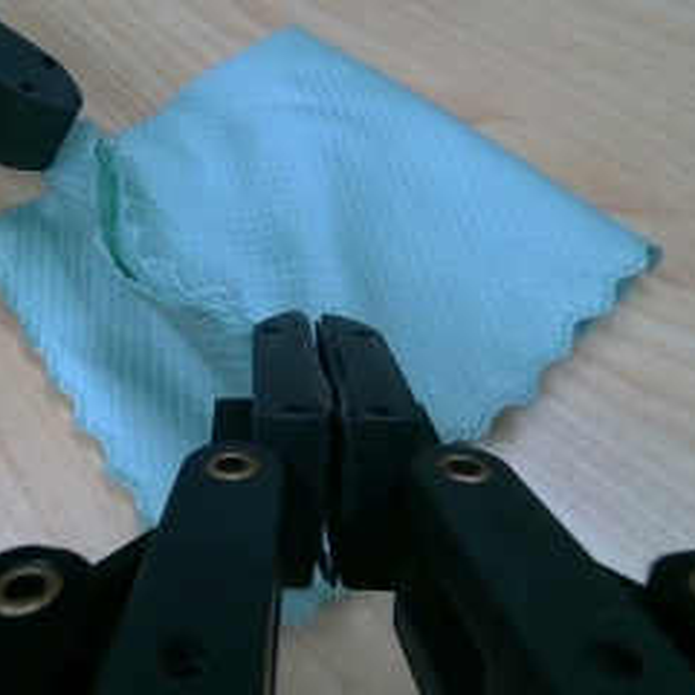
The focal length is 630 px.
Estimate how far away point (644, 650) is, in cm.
4.7
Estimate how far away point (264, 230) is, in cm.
15.0
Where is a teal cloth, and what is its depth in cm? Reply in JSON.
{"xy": [305, 195], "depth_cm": 15.2}
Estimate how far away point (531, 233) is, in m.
0.14
